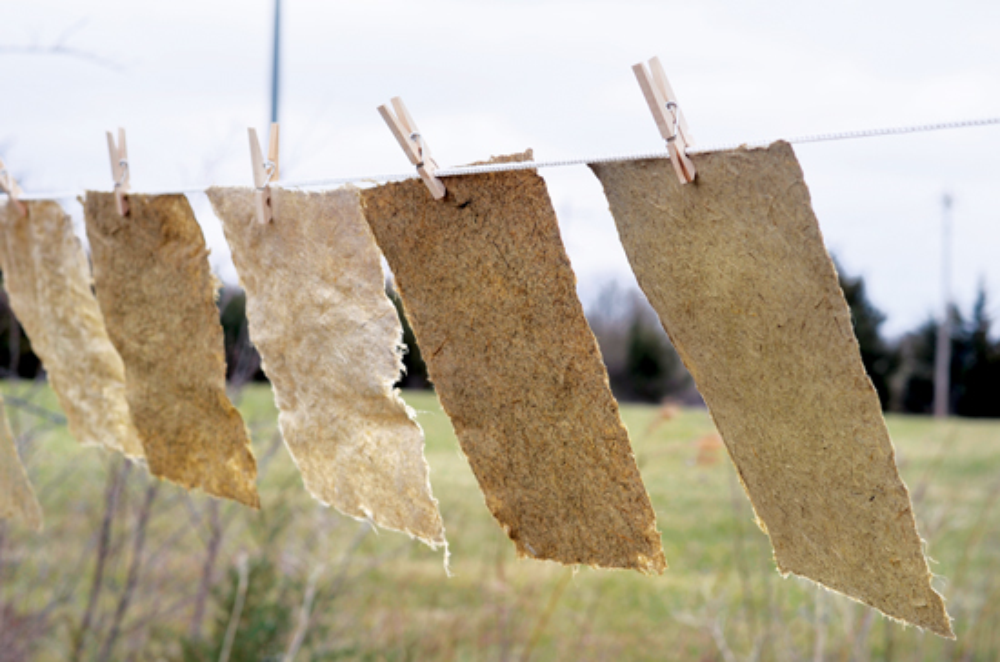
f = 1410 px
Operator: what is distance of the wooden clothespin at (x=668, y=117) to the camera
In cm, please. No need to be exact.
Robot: 80 cm
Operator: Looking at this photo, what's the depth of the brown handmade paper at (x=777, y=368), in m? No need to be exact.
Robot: 0.81 m
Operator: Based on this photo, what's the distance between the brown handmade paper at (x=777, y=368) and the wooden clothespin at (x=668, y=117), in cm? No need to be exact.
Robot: 16 cm
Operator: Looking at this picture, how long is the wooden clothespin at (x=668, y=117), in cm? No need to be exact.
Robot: 7 cm
